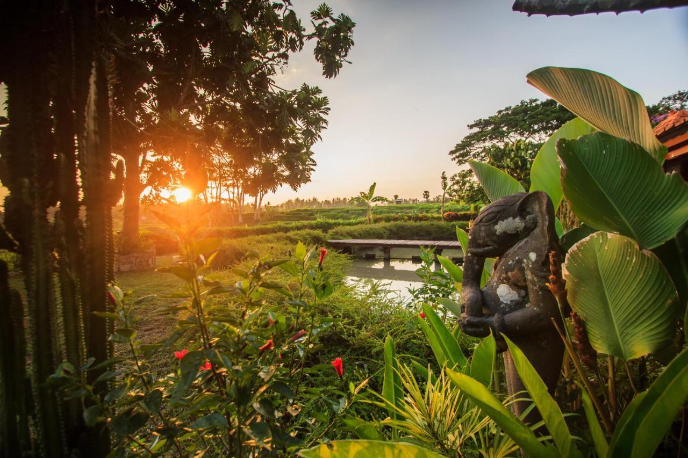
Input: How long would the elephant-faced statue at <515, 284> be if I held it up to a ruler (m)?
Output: 0.99 meters
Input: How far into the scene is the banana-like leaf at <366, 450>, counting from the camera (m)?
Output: 0.98 meters
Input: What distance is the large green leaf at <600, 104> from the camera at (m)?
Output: 1.41 meters
